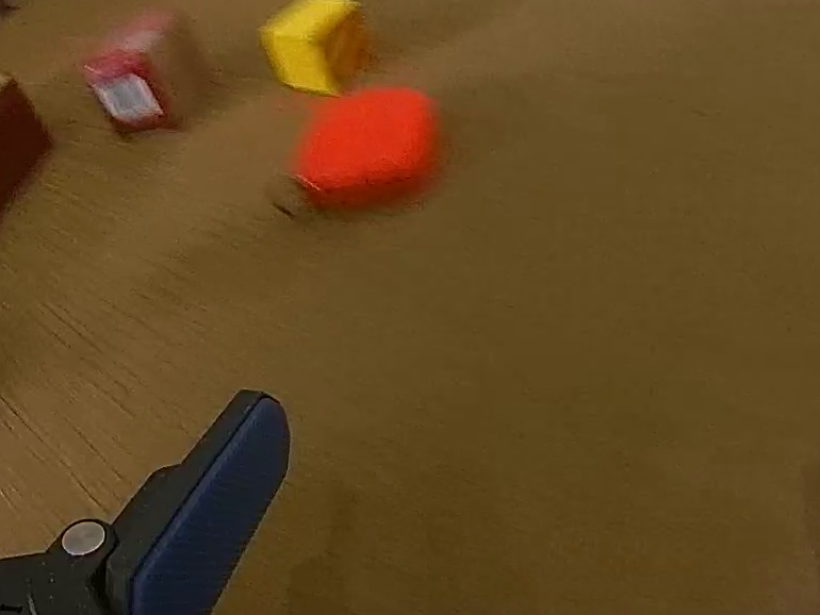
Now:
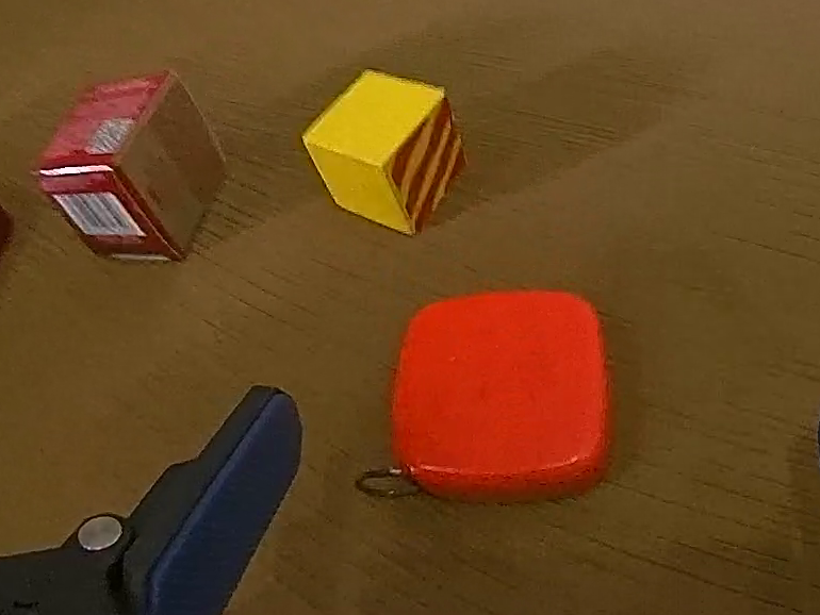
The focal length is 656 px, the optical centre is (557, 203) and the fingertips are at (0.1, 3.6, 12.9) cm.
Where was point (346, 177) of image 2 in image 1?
[290, 55]
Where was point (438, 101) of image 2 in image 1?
[355, 7]
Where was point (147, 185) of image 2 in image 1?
[165, 72]
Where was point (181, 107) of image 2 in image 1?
[187, 30]
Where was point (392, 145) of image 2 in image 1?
[322, 31]
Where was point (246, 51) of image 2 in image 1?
[232, 15]
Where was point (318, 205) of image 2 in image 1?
[275, 91]
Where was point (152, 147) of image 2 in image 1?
[168, 50]
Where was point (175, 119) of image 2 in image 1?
[183, 38]
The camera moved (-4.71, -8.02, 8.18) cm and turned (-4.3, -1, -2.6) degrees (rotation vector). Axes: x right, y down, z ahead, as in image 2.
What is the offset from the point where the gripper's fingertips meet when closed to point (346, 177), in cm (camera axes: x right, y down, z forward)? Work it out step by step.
Match in image 1: (290, 55)
Lens distortion: too large to triangulate
Depth ≈ 17.4 cm
Right of the camera ≈ -5.8 cm
Down from the camera ≈ -0.7 cm
From the fingertips = (right, down, depth) - fingertips = (-5.8, -0.7, 17.4) - (0.1, 3.6, 12.9) = (-5.9, -4.3, 4.5) cm
Between the fingers? no
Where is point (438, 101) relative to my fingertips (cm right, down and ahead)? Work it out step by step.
Match in image 1: (355, 7)
Lens distortion: too large to triangulate
Depth ≈ 17.2 cm
Right of the camera = (x - centre x) * depth / focal length = (438 - 557) * 17.2 / 656 = -3.1 cm
Down from the camera = (y - centre y) * depth / focal length = (101 - 203) * 17.2 / 656 = -2.7 cm
From the fingertips = (right, down, depth) - fingertips = (-3.1, -2.7, 17.2) - (0.1, 3.6, 12.9) = (-3.2, -6.3, 4.3) cm
Between the fingers? no
